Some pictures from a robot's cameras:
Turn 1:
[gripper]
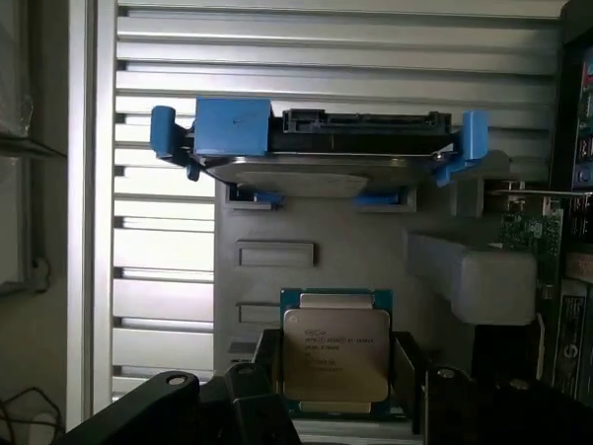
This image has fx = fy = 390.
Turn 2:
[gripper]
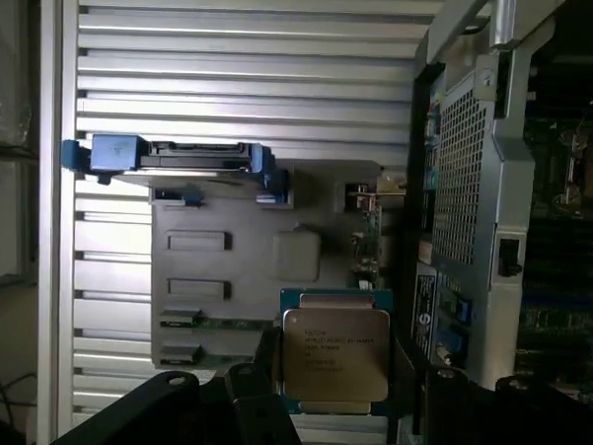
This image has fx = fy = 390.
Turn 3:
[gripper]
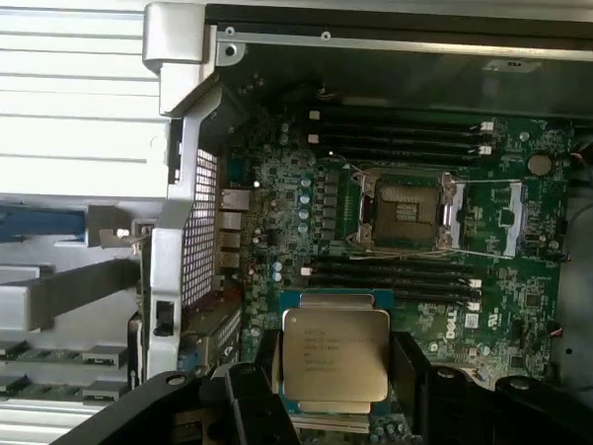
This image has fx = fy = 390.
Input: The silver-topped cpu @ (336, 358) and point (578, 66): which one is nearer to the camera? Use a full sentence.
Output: Of the silver-topped cpu @ (336, 358) and point (578, 66), nearest the camera position is the silver-topped cpu @ (336, 358).
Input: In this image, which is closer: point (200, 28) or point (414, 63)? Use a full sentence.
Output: Looking at point (200, 28) and point (414, 63), the camera sits closer to point (200, 28).
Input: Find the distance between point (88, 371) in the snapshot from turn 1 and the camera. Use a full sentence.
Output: Along the camera's viewing axis, point (88, 371) in the snapshot from turn 1 is 0.316 m out.
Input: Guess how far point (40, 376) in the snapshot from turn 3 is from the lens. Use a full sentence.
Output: The distance from the camera to point (40, 376) in the snapshot from turn 3 is 0.389 m.
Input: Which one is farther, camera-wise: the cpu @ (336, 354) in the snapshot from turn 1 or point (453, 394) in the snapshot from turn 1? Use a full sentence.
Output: Of the two, the cpu @ (336, 354) in the snapshot from turn 1 and point (453, 394) in the snapshot from turn 1, the farther is the cpu @ (336, 354) in the snapshot from turn 1.
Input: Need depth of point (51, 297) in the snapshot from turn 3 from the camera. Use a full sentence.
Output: The depth at point (51, 297) in the snapshot from turn 3 is 0.267 m.
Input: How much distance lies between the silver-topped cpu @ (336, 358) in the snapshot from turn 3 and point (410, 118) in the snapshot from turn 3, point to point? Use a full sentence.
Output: The silver-topped cpu @ (336, 358) in the snapshot from turn 3 and point (410, 118) in the snapshot from turn 3 sit about 0.270 m from each other.
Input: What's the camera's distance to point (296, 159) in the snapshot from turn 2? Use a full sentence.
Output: From the lens, point (296, 159) in the snapshot from turn 2 is about 0.372 m away.
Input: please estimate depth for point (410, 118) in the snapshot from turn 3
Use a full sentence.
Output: Point (410, 118) in the snapshot from turn 3 appears at a camera distance of 0.348 m.
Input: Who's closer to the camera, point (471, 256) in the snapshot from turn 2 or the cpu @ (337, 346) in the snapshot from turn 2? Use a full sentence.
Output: Of the cpu @ (337, 346) in the snapshot from turn 2 and point (471, 256) in the snapshot from turn 2, the one nearer the lens is the cpu @ (337, 346) in the snapshot from turn 2.
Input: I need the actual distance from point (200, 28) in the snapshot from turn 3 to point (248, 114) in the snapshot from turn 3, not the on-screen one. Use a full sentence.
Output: Measured in 3D, the distance from point (200, 28) in the snapshot from turn 3 to point (248, 114) in the snapshot from turn 3 is 0.102 m.
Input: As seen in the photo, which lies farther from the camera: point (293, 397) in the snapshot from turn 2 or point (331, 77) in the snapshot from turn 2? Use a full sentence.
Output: Between point (293, 397) in the snapshot from turn 2 and point (331, 77) in the snapshot from turn 2, the greater distance from the camera belongs to point (331, 77) in the snapshot from turn 2.
